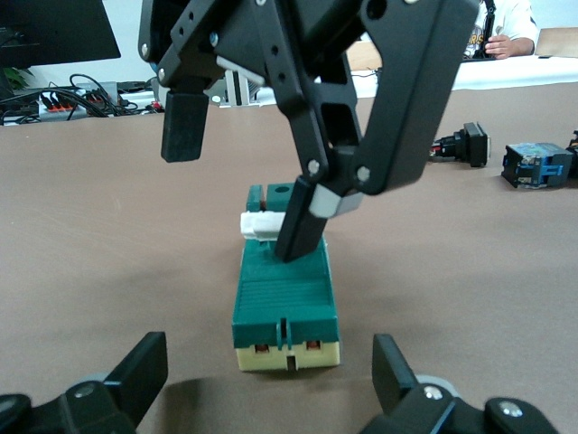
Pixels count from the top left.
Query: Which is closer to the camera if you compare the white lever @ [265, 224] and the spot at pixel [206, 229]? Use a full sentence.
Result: Of the white lever @ [265, 224] and the spot at pixel [206, 229], nearest the camera position is the white lever @ [265, 224].
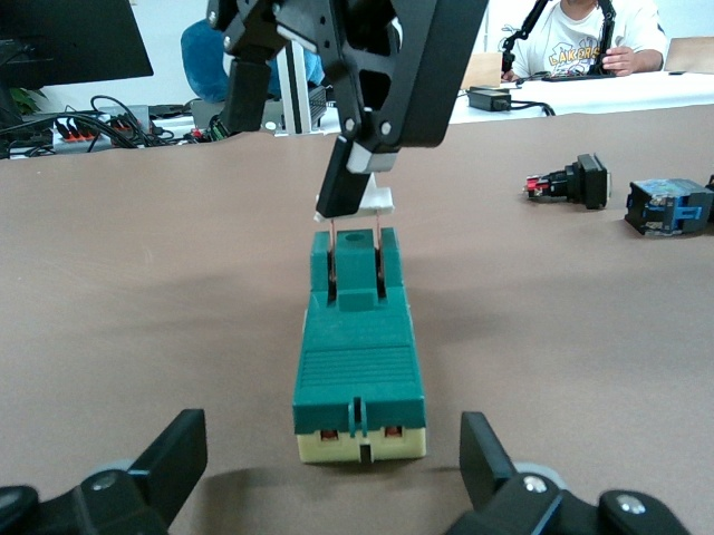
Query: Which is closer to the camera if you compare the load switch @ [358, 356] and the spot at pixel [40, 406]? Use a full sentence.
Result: Of the load switch @ [358, 356] and the spot at pixel [40, 406], nearest the camera position is the load switch @ [358, 356].
